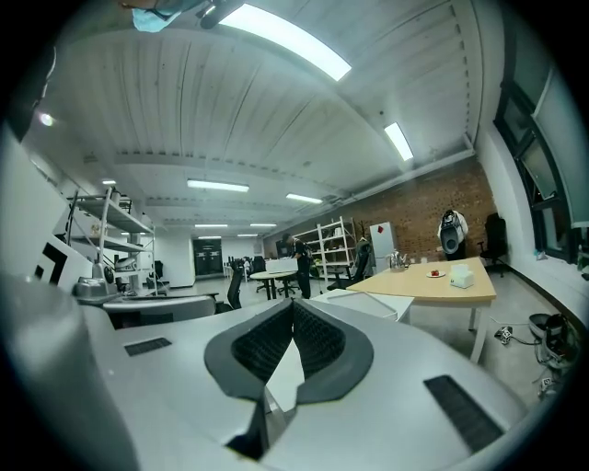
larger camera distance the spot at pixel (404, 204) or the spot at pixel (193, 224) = The spot at pixel (193, 224)
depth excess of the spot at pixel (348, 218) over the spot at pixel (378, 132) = 8.6 feet
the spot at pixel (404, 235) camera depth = 10.1 feet
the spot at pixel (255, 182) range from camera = 10.2 feet
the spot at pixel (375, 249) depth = 10.4 feet
